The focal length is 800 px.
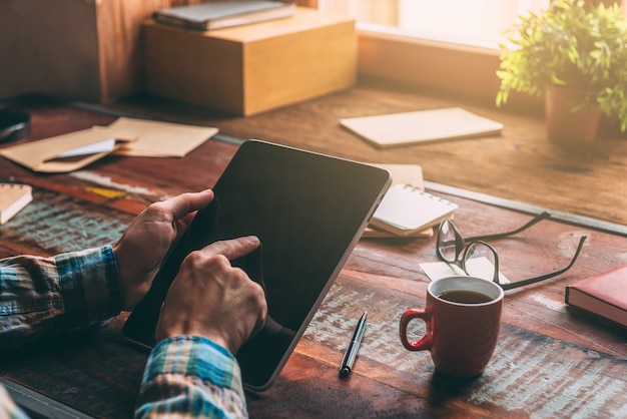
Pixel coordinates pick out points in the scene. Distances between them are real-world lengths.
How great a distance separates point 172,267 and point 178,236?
5cm

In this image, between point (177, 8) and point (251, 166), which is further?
point (177, 8)

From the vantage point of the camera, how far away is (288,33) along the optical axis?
2.04 m

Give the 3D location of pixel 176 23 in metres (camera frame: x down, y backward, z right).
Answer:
(-0.49, -2.11, -0.36)

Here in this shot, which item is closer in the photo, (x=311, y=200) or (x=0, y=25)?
(x=311, y=200)

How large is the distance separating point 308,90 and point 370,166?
1192mm

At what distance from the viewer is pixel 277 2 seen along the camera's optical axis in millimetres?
2344

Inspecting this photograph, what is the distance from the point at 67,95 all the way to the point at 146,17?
1.00ft

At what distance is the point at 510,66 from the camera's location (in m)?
1.76

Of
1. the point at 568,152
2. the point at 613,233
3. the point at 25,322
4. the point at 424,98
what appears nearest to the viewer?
the point at 25,322

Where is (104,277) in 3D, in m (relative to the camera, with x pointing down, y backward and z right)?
(0.09, -1.01, -0.26)

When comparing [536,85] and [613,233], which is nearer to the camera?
[613,233]

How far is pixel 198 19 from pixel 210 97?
199 mm

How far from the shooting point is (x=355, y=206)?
0.98 meters

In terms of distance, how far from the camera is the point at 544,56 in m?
1.68

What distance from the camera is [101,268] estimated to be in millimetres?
1012

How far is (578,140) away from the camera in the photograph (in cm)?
175

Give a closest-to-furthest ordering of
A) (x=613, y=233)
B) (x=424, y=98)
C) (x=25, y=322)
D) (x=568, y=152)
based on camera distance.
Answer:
1. (x=25, y=322)
2. (x=613, y=233)
3. (x=568, y=152)
4. (x=424, y=98)

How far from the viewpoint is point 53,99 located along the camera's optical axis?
84.9 inches

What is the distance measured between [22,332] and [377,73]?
5.15ft

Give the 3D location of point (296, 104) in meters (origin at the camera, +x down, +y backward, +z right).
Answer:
(-0.28, -2.10, -0.04)

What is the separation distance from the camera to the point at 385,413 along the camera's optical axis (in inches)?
32.8

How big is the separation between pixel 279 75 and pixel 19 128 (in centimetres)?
65
